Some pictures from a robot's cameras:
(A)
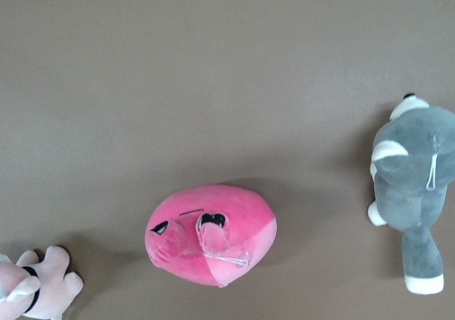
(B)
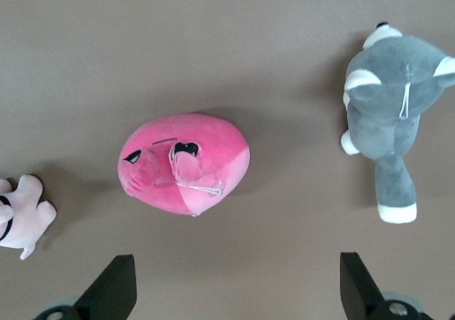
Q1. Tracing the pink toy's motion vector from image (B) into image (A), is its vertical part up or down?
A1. down

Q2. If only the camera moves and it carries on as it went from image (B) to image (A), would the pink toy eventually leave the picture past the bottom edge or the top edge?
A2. the bottom edge

